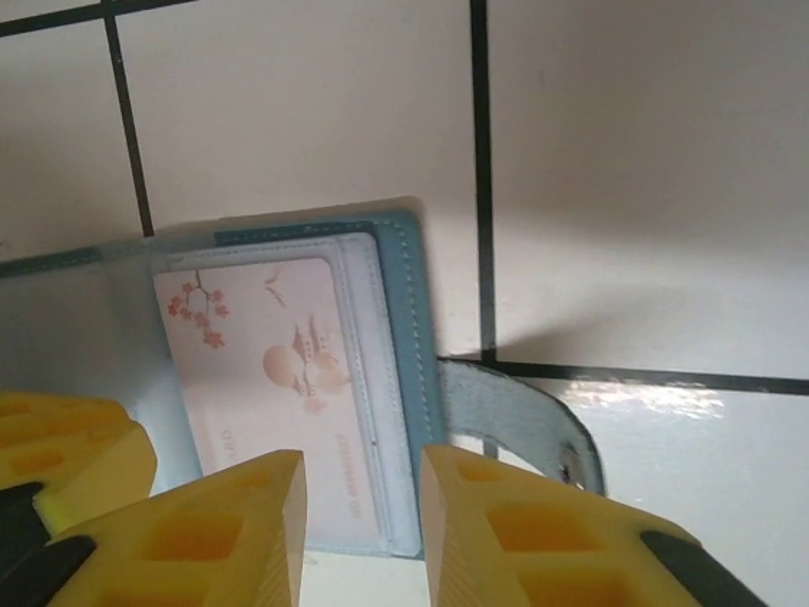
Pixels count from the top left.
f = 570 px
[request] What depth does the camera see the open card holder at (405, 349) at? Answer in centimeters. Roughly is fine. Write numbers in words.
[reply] fifteen centimetres
